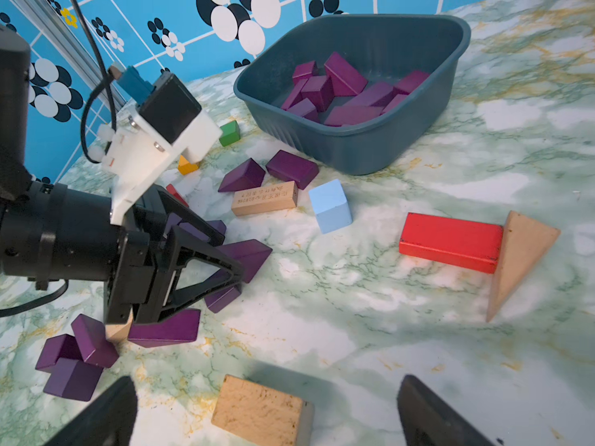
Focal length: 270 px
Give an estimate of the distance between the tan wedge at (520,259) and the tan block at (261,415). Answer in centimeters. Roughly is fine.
18 cm.
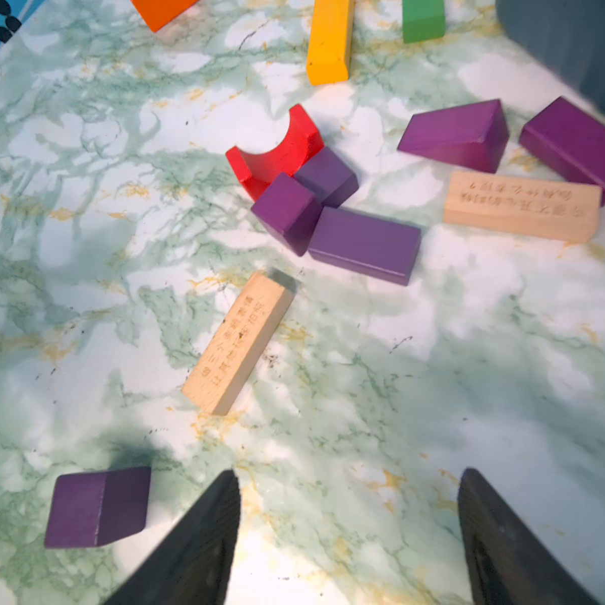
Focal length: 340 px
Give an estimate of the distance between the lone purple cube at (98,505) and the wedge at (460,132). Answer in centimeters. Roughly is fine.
27 cm.
